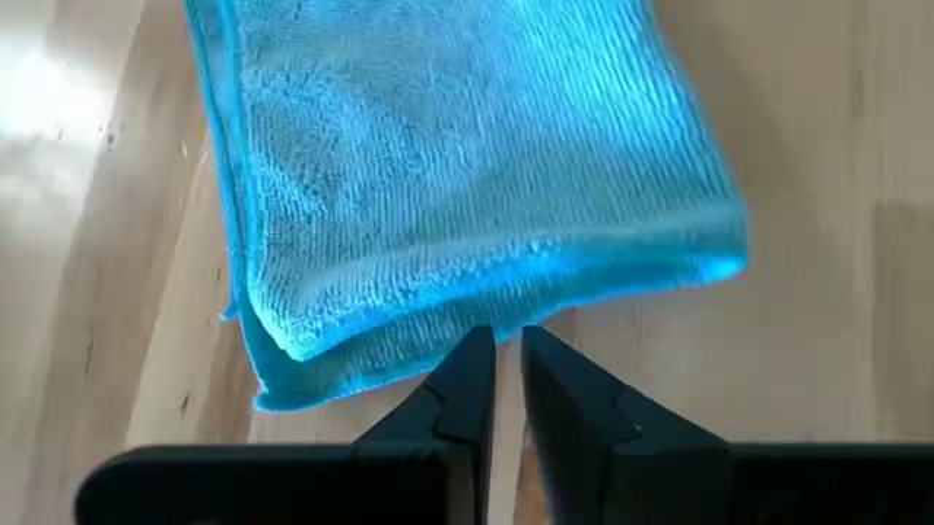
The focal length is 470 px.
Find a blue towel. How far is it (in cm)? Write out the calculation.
Position in the image: (475, 175)
Endpoints: (223, 207), (713, 137)
Size in the image = sqrt((713 - 223)**2 + (207 - 137)**2) = 495 px
True size ~ 15.1 cm
Distance from the camera = focal length * true size / size in the image = 470 * 15.1 / 495 = 14.3 cm
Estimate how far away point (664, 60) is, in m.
0.13
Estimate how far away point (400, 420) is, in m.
0.06
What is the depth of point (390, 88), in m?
0.15
